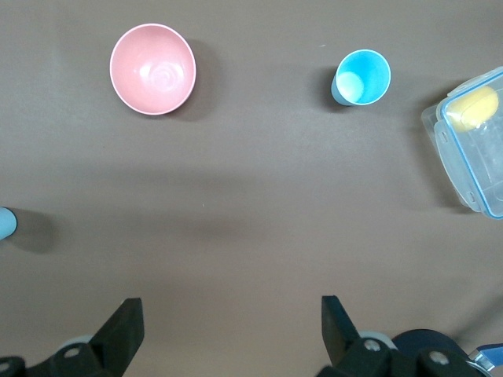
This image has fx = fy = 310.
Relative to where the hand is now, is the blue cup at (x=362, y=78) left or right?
Right.
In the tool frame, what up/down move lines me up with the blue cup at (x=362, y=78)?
20.0 centimeters up.
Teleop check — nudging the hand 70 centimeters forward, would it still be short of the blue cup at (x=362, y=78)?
No.
